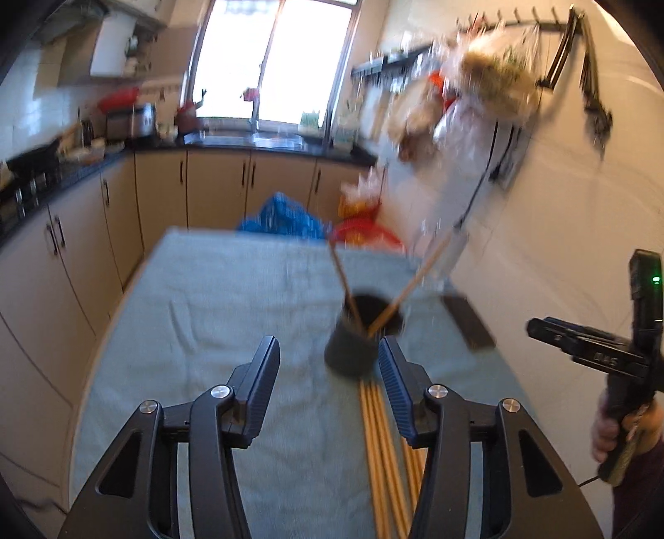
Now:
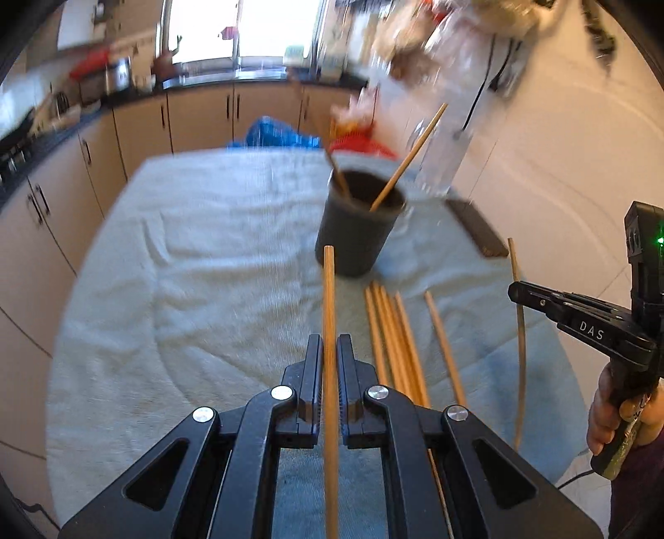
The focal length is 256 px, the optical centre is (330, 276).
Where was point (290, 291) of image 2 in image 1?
[303, 388]
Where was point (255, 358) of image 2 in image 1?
[273, 441]
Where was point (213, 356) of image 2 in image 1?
hidden
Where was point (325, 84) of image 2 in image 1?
[337, 159]
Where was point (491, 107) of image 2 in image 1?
[491, 197]
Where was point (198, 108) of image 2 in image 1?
[215, 170]
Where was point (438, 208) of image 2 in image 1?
[434, 305]
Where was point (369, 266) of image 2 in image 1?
[366, 370]
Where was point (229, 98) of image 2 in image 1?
[245, 165]
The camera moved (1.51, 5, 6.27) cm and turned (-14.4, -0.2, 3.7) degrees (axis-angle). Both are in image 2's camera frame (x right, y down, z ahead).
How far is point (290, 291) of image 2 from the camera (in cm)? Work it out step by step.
Same point in image 1: (303, 388)
Lens distortion: too large to triangulate
Depth ≈ 26.8 cm
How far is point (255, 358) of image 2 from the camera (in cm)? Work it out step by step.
Same point in image 1: (273, 441)
Lens distortion: too large to triangulate
Depth ≈ 21.2 cm
